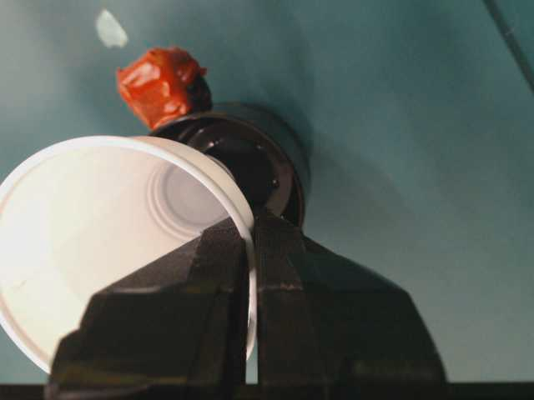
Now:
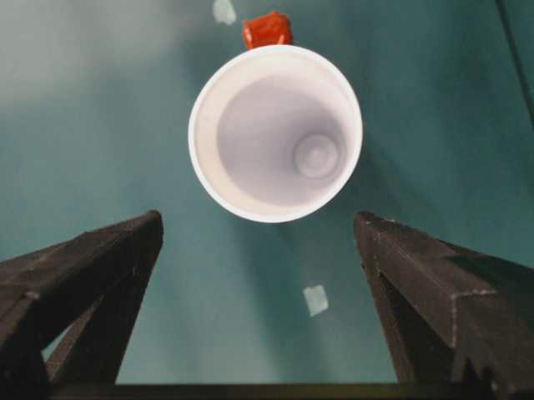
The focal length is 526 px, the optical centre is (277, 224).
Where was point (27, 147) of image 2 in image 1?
out of view
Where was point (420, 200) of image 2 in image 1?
[404, 197]
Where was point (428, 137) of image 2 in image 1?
[397, 120]
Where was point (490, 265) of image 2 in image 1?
on the gripper
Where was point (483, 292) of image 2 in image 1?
on the gripper
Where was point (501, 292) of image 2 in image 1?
on the gripper
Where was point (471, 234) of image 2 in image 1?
[475, 221]
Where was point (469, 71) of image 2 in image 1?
[430, 22]
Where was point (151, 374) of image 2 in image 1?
out of view
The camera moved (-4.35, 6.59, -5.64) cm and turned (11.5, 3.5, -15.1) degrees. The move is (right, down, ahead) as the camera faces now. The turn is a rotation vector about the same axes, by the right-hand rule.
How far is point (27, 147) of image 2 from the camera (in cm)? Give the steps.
Same point in image 1: out of view, so can't triangulate
Depth ≈ 33.3 cm
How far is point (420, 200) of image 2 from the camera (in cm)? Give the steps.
Same point in image 1: (404, 197)
Lens distortion: small
With the camera's turn undone = (404, 197) rotated by (-11.5, -3.5, 15.1) degrees = (361, 332)
Disparity in y = 332 − 200 = 132 px
Pixels from centre = 332 − 224 = 108 px
Depth = (focal length × move down − pixels from centre × move ahead) / disparity = (526 × 6.59 − 108 × (-5.64)) / 132 = (3466.34 − (-609.12)) / 132 = 4075.46 / 132 = 30.9 cm
